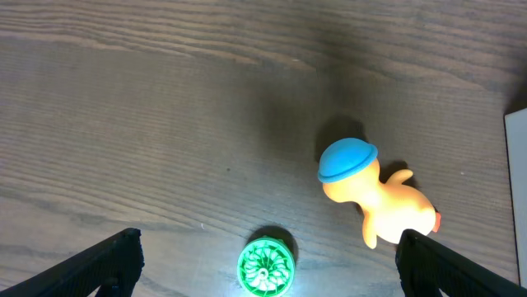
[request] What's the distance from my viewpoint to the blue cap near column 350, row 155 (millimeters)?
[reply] That's 213 millimeters.
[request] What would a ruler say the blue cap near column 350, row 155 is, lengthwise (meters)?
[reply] 0.049 meters.
